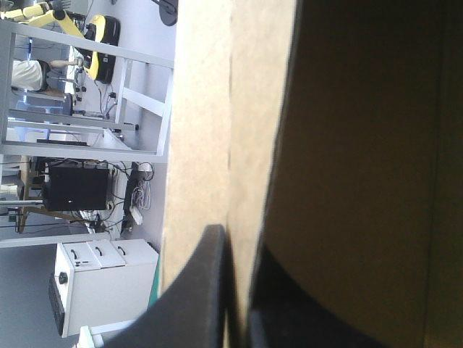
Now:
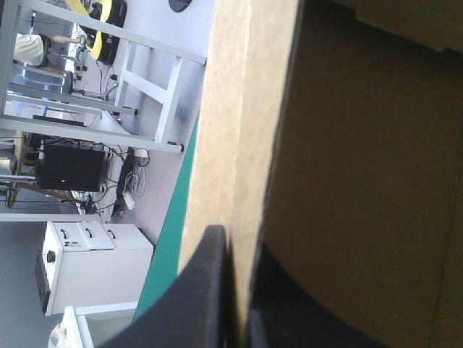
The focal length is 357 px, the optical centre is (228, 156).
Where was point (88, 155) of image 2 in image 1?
[93, 174]
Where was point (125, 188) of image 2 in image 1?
[132, 203]
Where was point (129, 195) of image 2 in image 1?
[136, 210]
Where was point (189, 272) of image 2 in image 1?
on the gripper
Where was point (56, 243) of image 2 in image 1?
[67, 264]
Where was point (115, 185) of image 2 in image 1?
[121, 201]
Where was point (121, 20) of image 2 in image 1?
[115, 39]
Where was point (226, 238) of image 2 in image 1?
moved
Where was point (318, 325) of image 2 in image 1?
on the gripper
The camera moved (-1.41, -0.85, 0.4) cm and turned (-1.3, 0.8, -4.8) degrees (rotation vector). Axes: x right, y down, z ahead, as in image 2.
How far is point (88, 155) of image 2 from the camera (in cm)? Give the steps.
Same point in image 1: (93, 174)
Lens distortion: small
With the camera's turn undone = (93, 174) rotated by (1.3, -0.8, 4.8) degrees = (87, 154)
Parallax in x = 87 - 88 = -1 px, too small to triangulate
Depth by eye ~ 303.1 cm
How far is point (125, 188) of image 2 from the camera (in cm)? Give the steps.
Same point in image 1: (132, 203)
Lens distortion: small
With the camera's turn undone = (132, 203) rotated by (1.3, -0.8, 4.8) degrees = (124, 187)
Parallax in x = 124 - 125 = -1 px, too small to triangulate
Depth by eye ~ 312.6 cm
